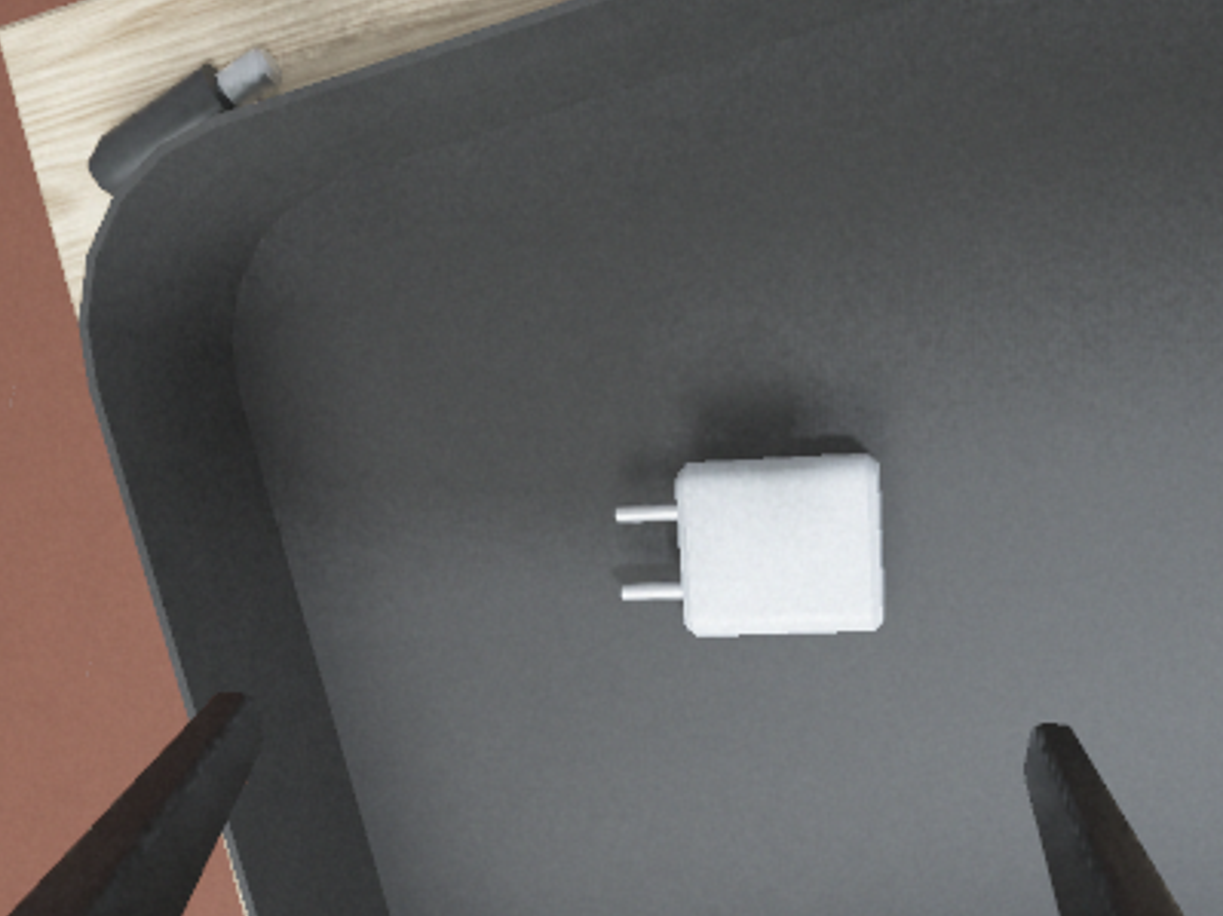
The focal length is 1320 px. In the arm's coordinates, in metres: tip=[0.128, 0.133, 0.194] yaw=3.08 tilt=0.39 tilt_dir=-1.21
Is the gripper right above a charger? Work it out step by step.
Charger: pixel (773, 546)
Where the gripper would land: (765, 611)
Offset right in the picture ≈ 0.001 m
Offset up in the picture ≈ 0.015 m
Picture right, in the arm's axes = (cos(yaw), sin(yaw)) = (cos(3.08), sin(3.08)) = (-0.998, 0.062)
Picture up, in the arm's axes = (-sin(yaw), cos(yaw)) = (-0.062, -0.998)
Move = offset right × picture right + offset up × picture up = 0.001 × (-0.998, 0.062) + 0.015 × (-0.062, -0.998) = (-0.002, -0.015) m
New position = tip + move = (0.128, 0.133) + (-0.002, -0.015) = (0.126, 0.118) m
Distance to move = √((-0.002)² + (-0.015)²) = 0.015 m
Lined up (within 0.02 m)? 0.015 < 0.02, so yes
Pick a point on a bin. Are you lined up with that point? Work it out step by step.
Bin: pixel (1086, 507)
Where the gripper would land: (765, 611)
Offset right in the picture ≈ 0.073 m
Offset up in the picture ≈ 0.027 m
Picture right, in the arm's axes = (cos(yaw), sin(yaw)) = (cos(3.08), sin(3.08)) = (-0.998, 0.062)
Picture up, in the arm's axes = (-sin(yaw), cos(yaw)) = (-0.062, -0.998)
Move = offset right × picture right + offset up × picture up = 0.073 × (-0.998, 0.062) + 0.027 × (-0.062, -0.998) = (-0.075, -0.022) m
New position = tip + move = (0.128, 0.133) + (-0.075, -0.022) = (0.053, 0.111) m
Distance to move = √((-0.075)² + (-0.022)²) = 0.078 m
Lined up (within 0.02 m)? 0.078 ≥ 0.02, so no
